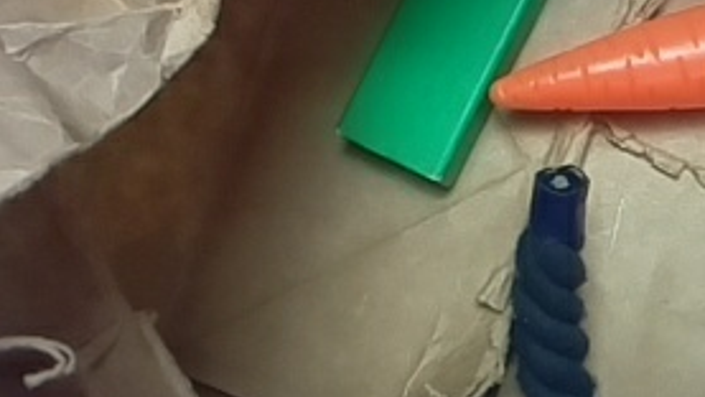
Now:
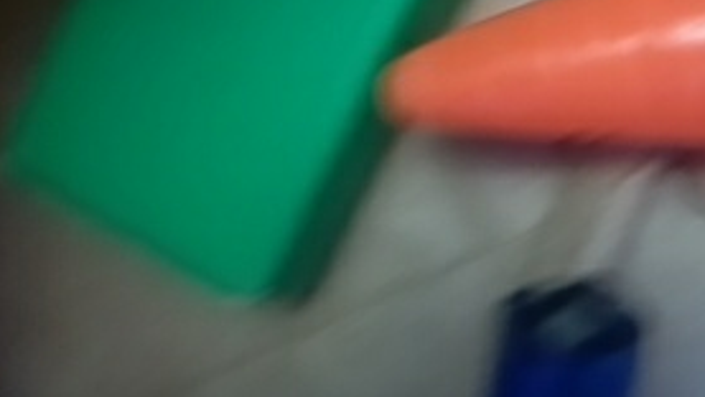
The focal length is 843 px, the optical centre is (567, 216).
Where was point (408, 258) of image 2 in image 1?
[492, 170]
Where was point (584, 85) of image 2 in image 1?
[562, 88]
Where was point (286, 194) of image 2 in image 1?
[451, 135]
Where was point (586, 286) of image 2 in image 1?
[567, 167]
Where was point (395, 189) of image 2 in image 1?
[486, 142]
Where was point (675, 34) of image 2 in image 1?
[592, 68]
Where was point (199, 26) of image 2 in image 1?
[417, 75]
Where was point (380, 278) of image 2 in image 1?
[481, 179]
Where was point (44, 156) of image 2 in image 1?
[356, 125]
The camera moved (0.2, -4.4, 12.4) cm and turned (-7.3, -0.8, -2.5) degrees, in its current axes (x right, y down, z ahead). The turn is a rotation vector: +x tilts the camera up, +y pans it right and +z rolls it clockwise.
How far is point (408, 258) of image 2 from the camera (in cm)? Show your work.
Match in image 1: (492, 170)
Lens distortion: small
With the camera's turn undone = (492, 170) rotated by (7.3, 0.8, 2.5) degrees = (507, 58)
Disparity in y = 58 - 258 = -200 px
Pixels from centre = 58 - 216 = -158 px
Depth = (focal length × move down - pixels from centre × move ahead) / disparity = (843 × (-4.4) - (-158) × 12.4) / (-200) = (-3709.2 - (-1959.2)) / (-200) = -1750 / (-200) = 8.8 cm
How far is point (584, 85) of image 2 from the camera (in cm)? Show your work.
Match in image 1: (562, 88)
Lens distortion: small
With the camera's turn undone = (562, 88) rotated by (7.3, 0.8, 2.5) degrees = (582, -24)
Disparity in y = -24 - 85 = -109 px
Pixels from centre = -24 - 216 = -240 px
Depth = (focal length × move down - pixels from centre × move ahead) / disparity = (843 × (-4.4) - (-240) × 12.4) / (-109) = (-3709.2 - (-2976)) / (-109) = -733.2 / (-109) = 6.7 cm
